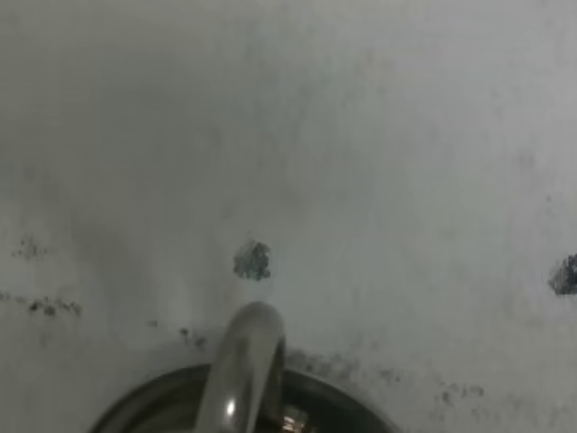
What's the distance to the surface at x=333, y=250 from the camera position (cm)? Digits only.
Answer: 23.1
how much further is the surface at x=117, y=399 than the surface at x=505, y=96 from the cam
Answer in cm. Digits only.
Answer: 3.4
Work out how far the surface at x=209, y=341 is from the camera's viewpoint. Answer in cm. Digits only.
Answer: 24.3
In this image, is the surface at x=314, y=106 over 9.3 cm away from the camera?
Answer: yes
